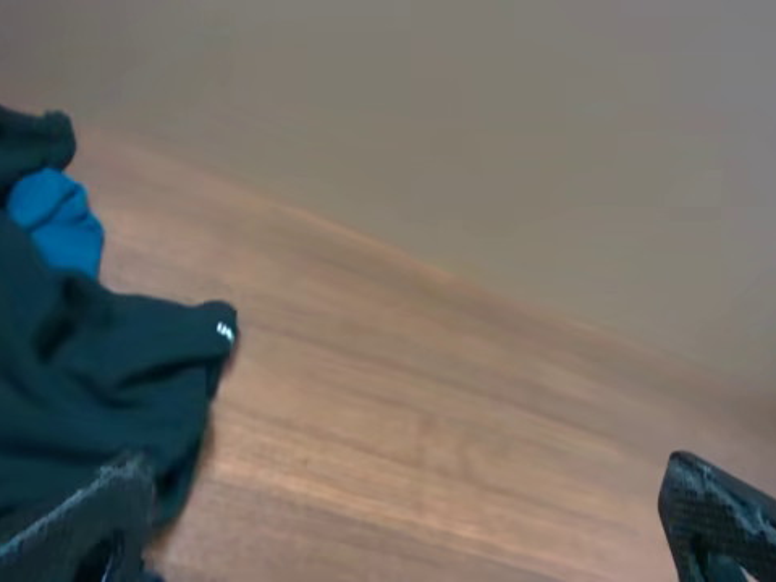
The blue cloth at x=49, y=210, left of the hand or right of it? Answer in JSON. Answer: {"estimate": "left"}
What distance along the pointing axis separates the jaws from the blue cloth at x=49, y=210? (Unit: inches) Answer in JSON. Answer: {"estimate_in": 11.9}
